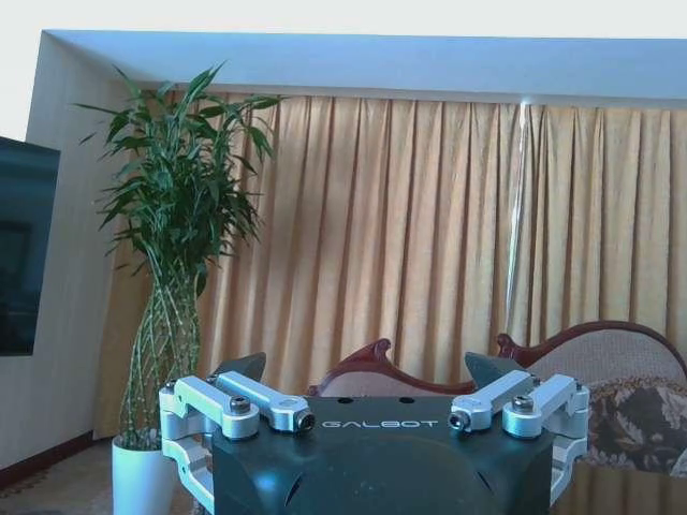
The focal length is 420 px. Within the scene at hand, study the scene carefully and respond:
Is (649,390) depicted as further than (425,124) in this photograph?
No

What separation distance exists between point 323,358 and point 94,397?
4.938ft

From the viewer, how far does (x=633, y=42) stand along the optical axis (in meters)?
1.80

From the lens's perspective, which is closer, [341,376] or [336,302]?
[341,376]

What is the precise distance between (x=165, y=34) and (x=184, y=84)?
0.53 meters

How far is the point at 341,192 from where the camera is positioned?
2670 millimetres

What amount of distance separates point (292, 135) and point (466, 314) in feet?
5.16

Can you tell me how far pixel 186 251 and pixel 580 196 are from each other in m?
2.26

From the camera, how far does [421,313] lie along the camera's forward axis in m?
2.53

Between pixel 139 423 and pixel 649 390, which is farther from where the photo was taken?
pixel 139 423

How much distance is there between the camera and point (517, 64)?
205.8 cm

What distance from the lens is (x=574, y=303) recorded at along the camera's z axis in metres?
2.50

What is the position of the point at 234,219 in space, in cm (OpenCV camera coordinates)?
(-61.9, -24.4, 235.7)

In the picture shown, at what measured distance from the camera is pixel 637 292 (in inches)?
96.85

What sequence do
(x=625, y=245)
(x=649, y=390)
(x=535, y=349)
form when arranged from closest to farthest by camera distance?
(x=649, y=390), (x=535, y=349), (x=625, y=245)

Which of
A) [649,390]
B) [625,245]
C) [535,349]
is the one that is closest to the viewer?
[649,390]

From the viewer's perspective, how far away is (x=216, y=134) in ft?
6.95

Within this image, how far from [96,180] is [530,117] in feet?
8.82

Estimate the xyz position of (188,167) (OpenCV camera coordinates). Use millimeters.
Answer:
(-718, -436, 1925)

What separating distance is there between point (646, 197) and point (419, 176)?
1352mm

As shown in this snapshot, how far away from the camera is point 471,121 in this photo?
2.61 metres

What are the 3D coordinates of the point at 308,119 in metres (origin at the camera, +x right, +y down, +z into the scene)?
(-0.239, -0.931, 2.734)

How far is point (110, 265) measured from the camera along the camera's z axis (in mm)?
2738
